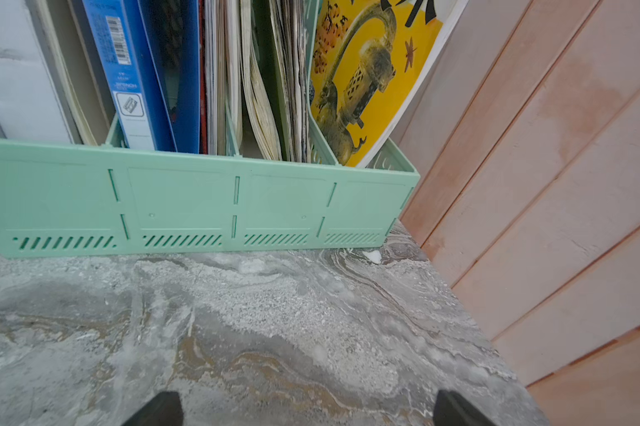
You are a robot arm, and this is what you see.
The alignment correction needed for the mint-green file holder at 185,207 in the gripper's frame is 9.6 cm to the left and 1.7 cm up.
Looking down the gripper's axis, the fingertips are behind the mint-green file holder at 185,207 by 14.0 cm.
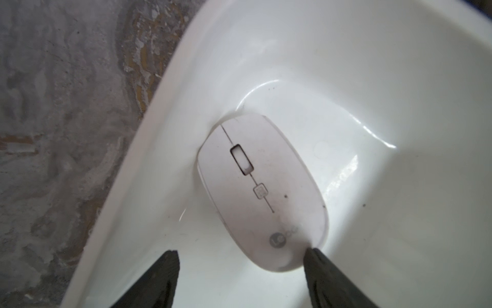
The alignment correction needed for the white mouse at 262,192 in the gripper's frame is 1.1 cm to the right and 3.0 cm up.
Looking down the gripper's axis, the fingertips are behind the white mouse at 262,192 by 1.3 cm.
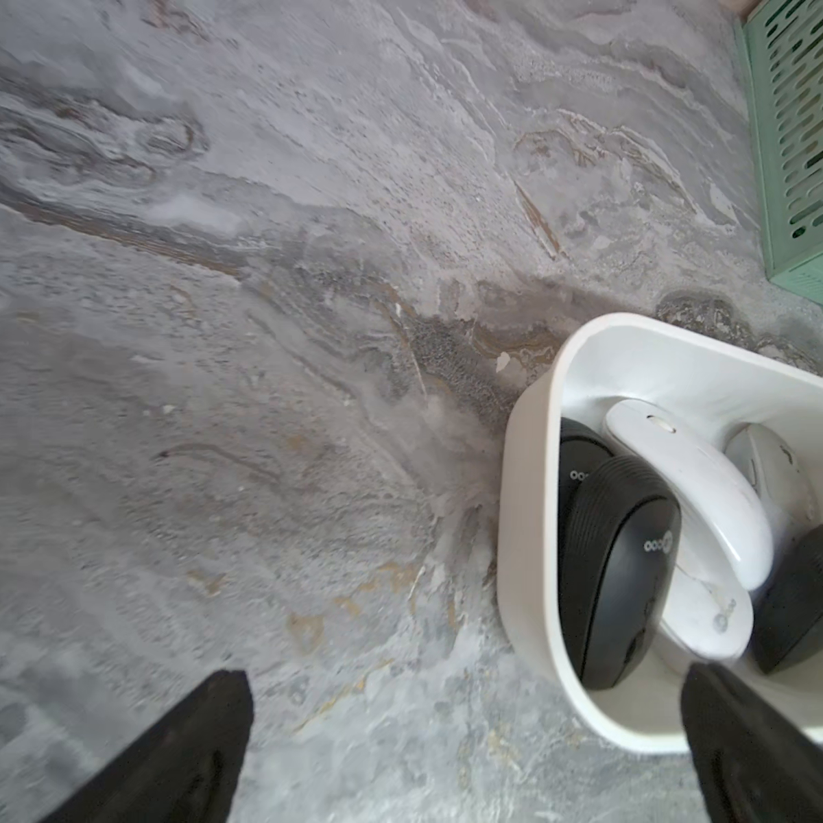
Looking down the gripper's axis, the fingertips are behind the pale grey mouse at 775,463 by 16.6 cm.
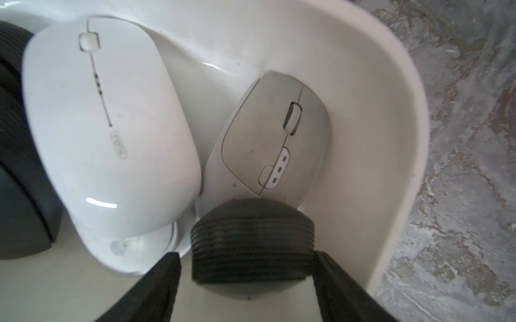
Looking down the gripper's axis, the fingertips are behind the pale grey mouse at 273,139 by 2.6 cm.
